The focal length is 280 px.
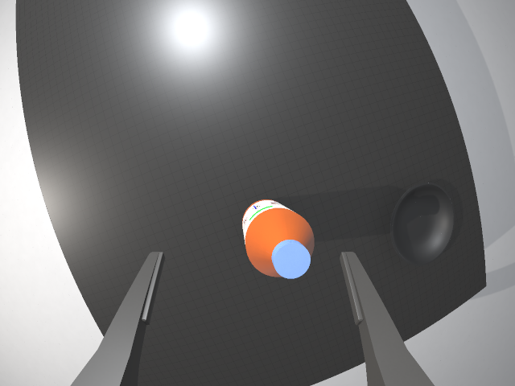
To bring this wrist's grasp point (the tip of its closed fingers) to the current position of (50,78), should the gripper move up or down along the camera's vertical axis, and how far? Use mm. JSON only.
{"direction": "up", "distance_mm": 224}

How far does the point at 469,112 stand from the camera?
135.0 centimetres

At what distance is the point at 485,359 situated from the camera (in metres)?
1.50

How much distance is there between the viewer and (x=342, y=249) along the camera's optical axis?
423mm

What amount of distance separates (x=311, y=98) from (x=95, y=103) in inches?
13.24

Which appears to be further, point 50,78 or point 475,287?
point 475,287

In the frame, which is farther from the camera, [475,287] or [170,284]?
[475,287]

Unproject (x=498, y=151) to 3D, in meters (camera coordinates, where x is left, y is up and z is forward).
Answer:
(-1.588, 0.272, 1.385)

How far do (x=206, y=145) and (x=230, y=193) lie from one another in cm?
7.8

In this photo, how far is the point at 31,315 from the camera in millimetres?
1205

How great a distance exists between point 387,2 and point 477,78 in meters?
1.56

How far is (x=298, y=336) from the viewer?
1.398ft

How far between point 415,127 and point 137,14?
0.50 m

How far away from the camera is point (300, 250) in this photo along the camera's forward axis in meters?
0.22

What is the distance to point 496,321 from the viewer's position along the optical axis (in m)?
1.47

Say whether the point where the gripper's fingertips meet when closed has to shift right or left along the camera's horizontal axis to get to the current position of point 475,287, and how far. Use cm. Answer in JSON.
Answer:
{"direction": "right", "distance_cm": 46.7}

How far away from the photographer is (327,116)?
1.344 ft

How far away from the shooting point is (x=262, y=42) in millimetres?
396

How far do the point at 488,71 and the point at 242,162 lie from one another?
200.3 cm

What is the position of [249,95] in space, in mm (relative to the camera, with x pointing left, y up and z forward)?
(11, 143, 399)

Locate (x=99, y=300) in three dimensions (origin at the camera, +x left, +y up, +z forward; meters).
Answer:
(0.261, -0.178, 0.396)

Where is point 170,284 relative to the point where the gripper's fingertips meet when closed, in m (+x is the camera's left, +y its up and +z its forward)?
(0.131, -0.114, 0.288)

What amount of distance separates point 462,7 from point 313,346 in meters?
2.25
